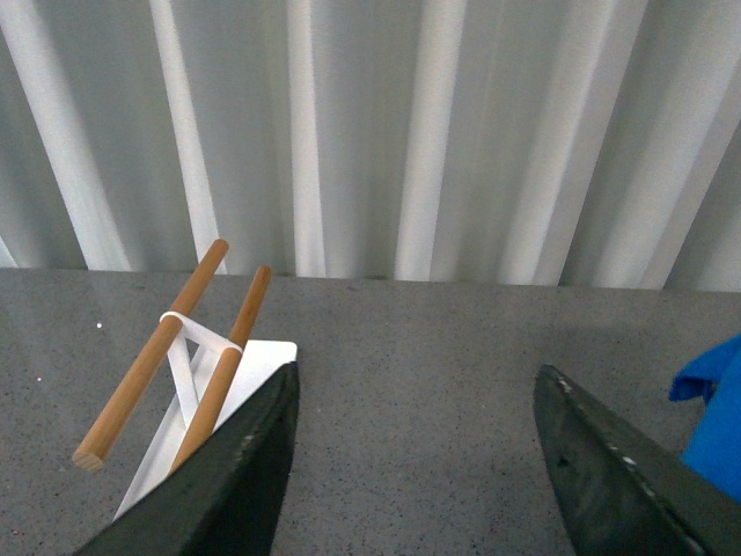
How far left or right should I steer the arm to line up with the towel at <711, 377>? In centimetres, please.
26 cm right
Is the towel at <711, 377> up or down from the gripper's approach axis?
down
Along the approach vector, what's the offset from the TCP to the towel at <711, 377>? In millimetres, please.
200 mm
